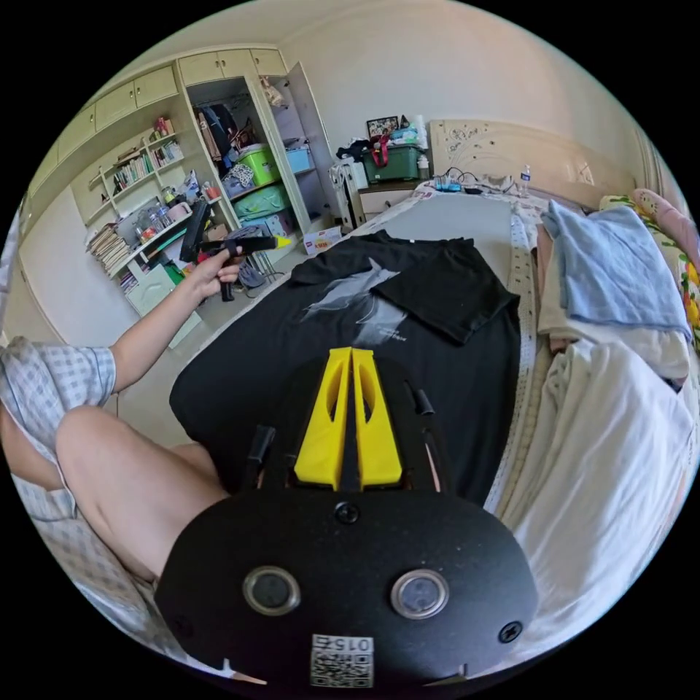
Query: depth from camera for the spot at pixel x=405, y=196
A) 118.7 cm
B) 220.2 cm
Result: B
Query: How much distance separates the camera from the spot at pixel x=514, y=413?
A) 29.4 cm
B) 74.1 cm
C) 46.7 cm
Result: A
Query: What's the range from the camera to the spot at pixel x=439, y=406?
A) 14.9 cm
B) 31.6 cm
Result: B
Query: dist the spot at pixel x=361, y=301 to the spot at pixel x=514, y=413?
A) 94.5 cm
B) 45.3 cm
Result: B
